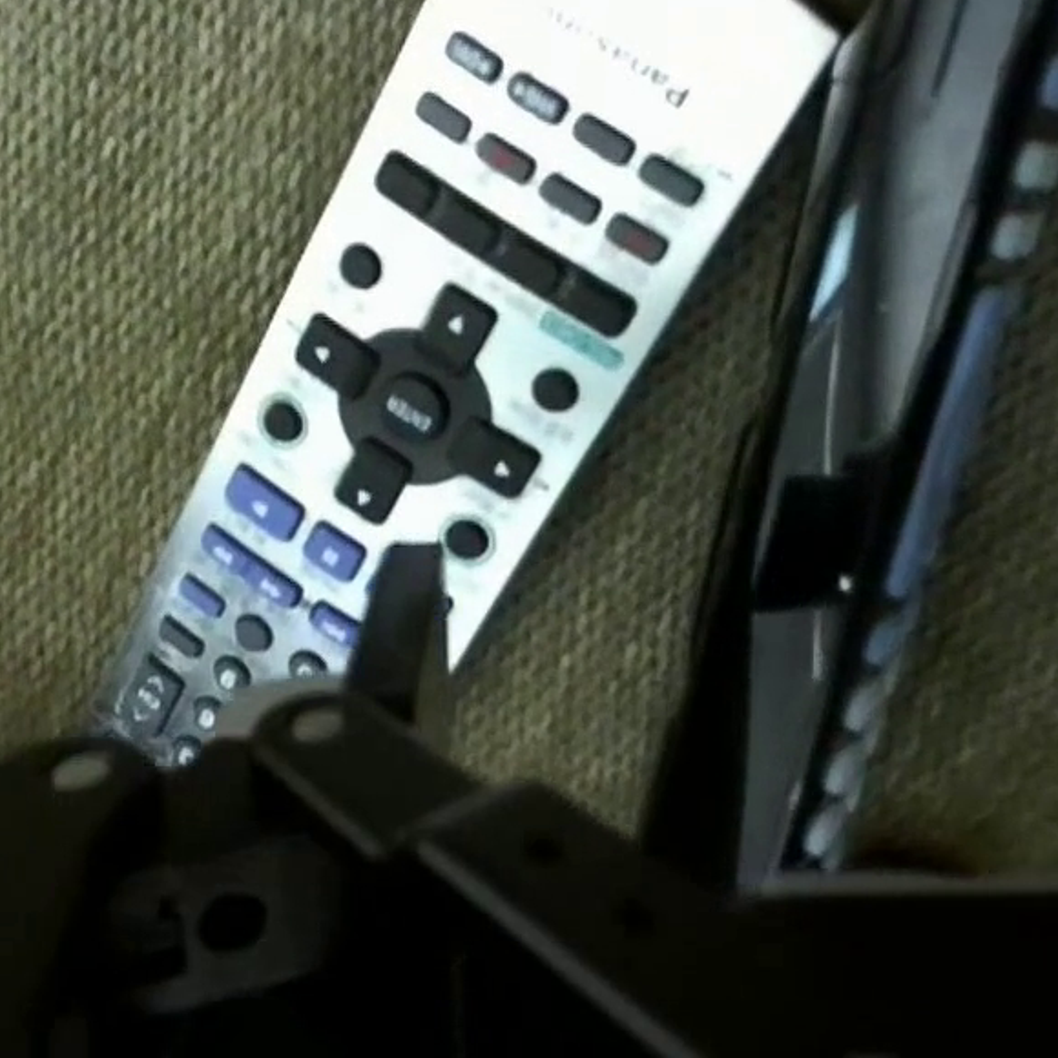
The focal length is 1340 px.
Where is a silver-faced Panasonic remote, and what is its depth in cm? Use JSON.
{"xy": [611, 61], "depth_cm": 17.7}
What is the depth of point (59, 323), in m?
0.224
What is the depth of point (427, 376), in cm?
19.6
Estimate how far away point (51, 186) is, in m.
0.219
